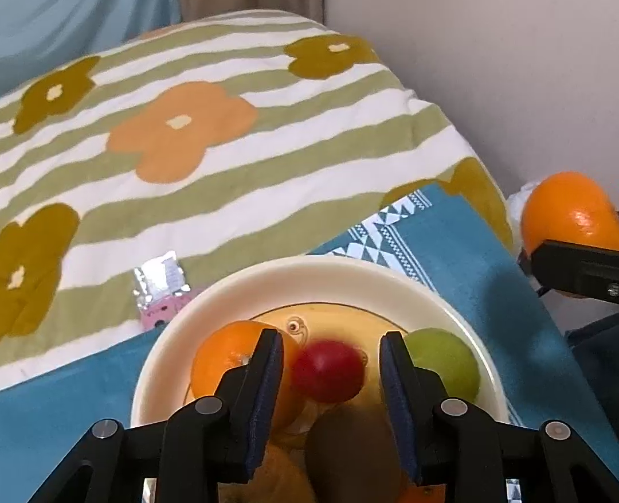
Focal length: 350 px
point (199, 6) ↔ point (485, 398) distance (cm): 129.7
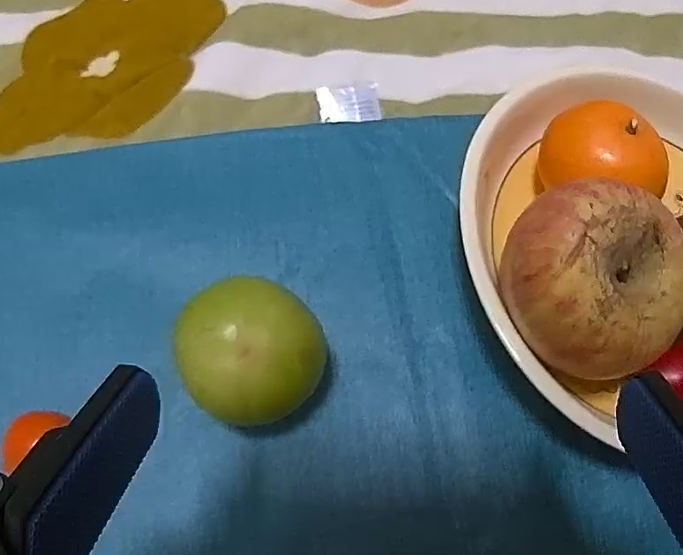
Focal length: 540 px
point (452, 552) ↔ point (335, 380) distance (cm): 8.0
